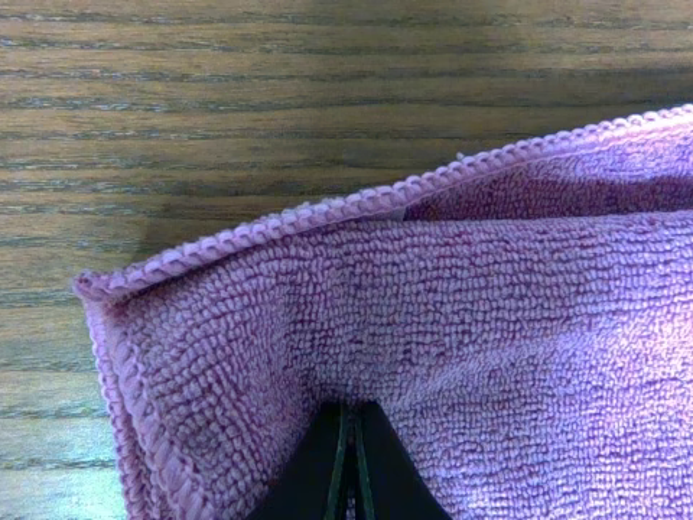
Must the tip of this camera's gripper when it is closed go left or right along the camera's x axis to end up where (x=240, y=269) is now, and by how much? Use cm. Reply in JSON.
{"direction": "left", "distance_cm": 1.8}

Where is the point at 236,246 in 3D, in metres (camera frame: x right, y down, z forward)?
(-0.019, -0.002, 0.081)

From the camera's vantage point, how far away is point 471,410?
3.66 inches

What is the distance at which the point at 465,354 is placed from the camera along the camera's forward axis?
0.285 ft

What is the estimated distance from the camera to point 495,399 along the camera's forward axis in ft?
0.305

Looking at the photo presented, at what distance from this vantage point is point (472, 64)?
0.323 feet

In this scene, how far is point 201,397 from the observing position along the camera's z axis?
0.077m

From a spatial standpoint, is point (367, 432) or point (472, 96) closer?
point (367, 432)

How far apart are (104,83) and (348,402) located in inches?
3.04

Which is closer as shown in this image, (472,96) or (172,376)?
(172,376)

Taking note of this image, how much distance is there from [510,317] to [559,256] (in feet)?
0.050

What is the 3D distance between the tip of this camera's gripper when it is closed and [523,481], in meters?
0.039

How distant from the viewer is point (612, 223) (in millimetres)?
93

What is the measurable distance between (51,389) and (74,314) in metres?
0.016

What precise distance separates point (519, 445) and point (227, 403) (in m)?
0.059

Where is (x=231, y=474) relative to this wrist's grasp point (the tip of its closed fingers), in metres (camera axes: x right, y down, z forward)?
(-0.019, 0.002, -0.016)

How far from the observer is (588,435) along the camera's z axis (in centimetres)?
9.7

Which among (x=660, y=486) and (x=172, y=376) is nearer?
(x=172, y=376)

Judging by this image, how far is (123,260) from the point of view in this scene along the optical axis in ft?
0.301

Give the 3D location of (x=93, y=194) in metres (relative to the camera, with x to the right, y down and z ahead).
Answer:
(-0.049, -0.013, 0.091)

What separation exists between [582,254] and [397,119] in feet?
0.149

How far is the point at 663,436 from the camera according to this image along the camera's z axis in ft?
0.325

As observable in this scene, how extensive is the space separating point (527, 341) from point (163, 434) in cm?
6.6

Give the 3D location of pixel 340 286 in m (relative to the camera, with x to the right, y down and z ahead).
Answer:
(-0.001, 0.005, 0.084)
